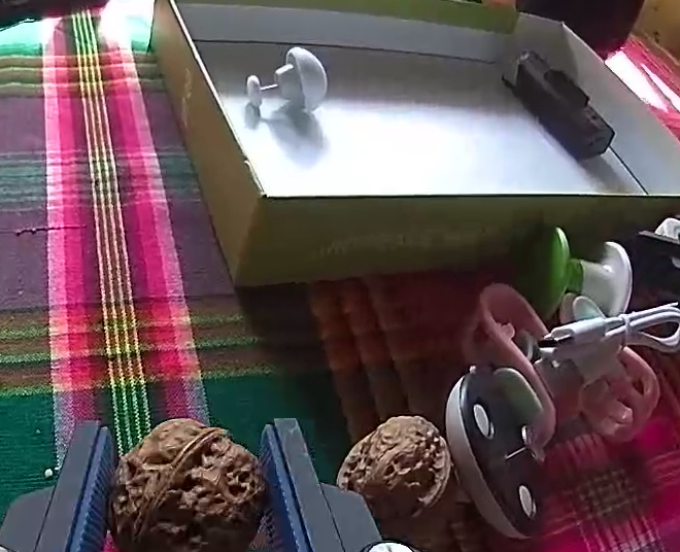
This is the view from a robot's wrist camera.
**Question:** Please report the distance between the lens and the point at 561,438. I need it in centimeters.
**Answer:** 18.9

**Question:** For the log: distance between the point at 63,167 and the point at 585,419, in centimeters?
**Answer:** 19.3

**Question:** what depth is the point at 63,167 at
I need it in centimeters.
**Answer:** 19.7

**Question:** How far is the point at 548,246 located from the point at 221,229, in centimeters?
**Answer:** 10.5

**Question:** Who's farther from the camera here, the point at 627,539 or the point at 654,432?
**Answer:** point at 654,432

